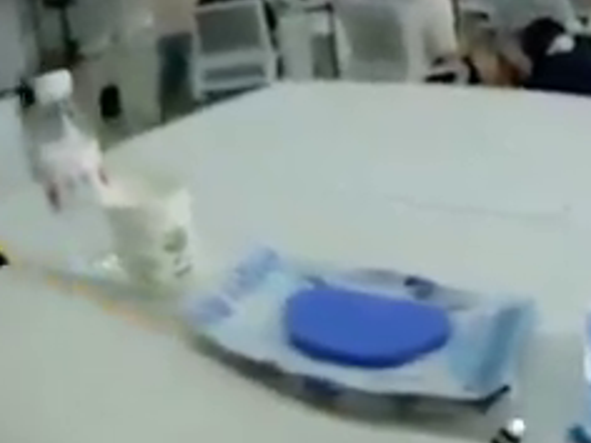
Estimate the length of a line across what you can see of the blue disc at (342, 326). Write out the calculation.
Real size ~ 10.4 cm
Edges: (283, 316), (443, 343)
Size in the image = sqrt((443 - 283)**2 + (343 - 316)**2) = 162 px
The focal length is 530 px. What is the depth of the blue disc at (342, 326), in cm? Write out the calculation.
Depth = focal length * real size / size in the image = 530 * 10.4 / 162 = 34.0 cm
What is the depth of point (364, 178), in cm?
58.8
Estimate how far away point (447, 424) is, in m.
0.265
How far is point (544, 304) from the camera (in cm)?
35.6
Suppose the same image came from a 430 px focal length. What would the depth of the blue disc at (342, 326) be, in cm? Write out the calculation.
Depth = focal length * real size / size in the image = 430 * 10.4 / 162 = 27.6 cm
